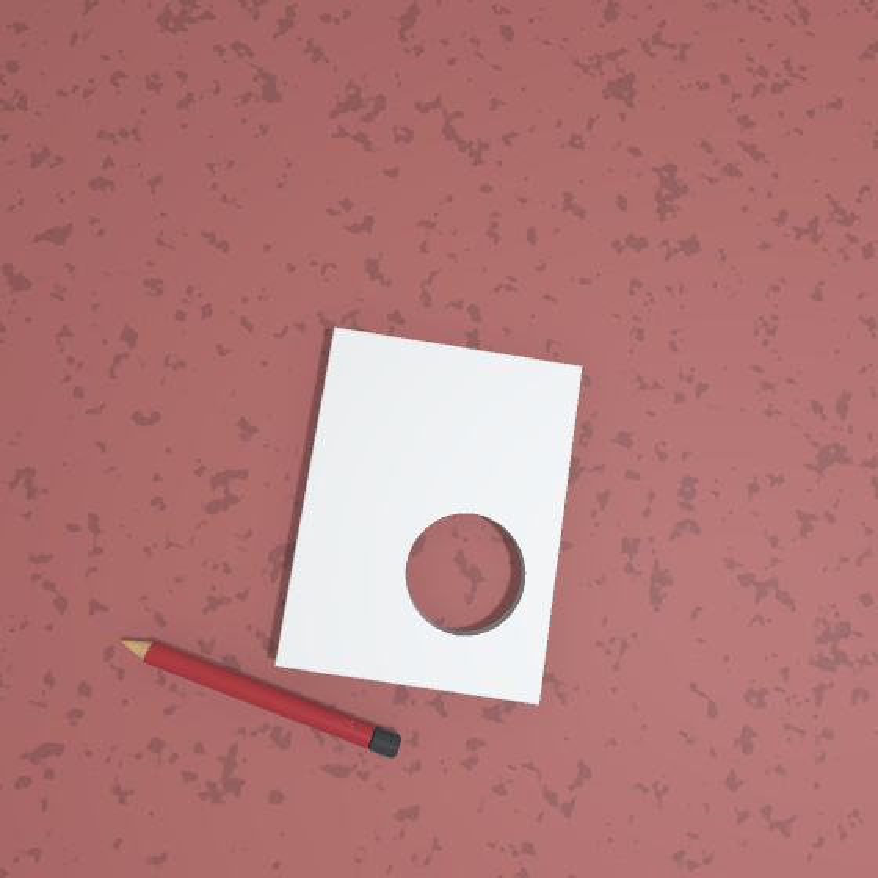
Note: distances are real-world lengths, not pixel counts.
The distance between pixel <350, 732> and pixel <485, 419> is 13 cm.
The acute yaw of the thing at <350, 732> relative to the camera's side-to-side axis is 21 deg.
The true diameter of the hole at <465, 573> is 5 cm.
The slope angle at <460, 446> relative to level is 0 deg.
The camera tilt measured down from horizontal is 83 deg.
